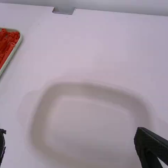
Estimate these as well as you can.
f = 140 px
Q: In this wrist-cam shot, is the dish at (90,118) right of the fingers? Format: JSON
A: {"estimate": true}
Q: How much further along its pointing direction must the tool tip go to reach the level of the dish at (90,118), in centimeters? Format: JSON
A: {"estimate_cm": 12.9}
